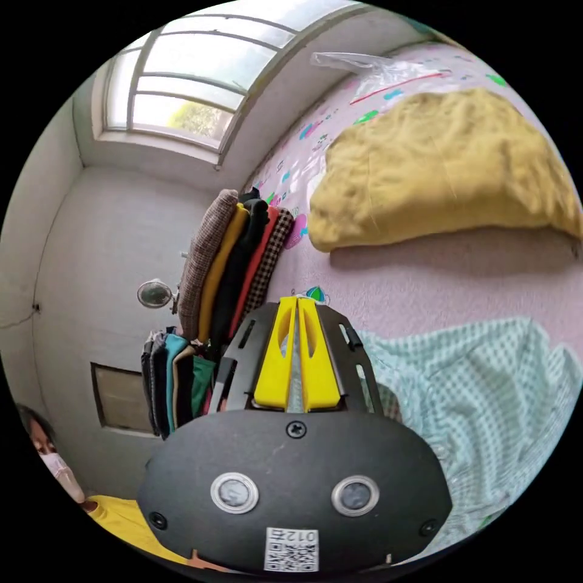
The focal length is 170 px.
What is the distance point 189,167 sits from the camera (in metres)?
1.506

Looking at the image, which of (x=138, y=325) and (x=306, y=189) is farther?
(x=138, y=325)

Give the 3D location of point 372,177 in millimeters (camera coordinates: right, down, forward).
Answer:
(152, -227, 254)

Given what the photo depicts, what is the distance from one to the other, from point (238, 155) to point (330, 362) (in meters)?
2.187

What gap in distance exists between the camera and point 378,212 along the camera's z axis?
0.809ft

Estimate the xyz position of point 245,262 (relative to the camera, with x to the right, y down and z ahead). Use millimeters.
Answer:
(-168, -129, 594)

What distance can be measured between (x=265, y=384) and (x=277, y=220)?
0.631 meters

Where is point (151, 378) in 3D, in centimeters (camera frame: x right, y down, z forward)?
(-57.9, 32.7, 51.9)

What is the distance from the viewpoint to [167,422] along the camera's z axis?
509 millimetres

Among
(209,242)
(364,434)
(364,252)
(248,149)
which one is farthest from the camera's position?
(248,149)

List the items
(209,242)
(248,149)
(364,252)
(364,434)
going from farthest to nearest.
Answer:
(248,149), (209,242), (364,252), (364,434)

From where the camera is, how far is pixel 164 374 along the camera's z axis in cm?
56.5

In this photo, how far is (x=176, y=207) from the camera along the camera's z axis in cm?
176.4

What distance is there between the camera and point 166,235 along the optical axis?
1.721m

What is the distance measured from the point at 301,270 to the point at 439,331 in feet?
1.329

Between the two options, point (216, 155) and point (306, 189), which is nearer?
point (306, 189)

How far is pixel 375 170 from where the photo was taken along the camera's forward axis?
0.826 feet

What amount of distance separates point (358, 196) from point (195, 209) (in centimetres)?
240.0

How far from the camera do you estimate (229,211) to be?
497 mm

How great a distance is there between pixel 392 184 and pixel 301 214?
16.74 inches

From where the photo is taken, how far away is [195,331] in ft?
2.164

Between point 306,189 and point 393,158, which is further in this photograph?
point 306,189

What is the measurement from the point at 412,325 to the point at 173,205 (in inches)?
103.47
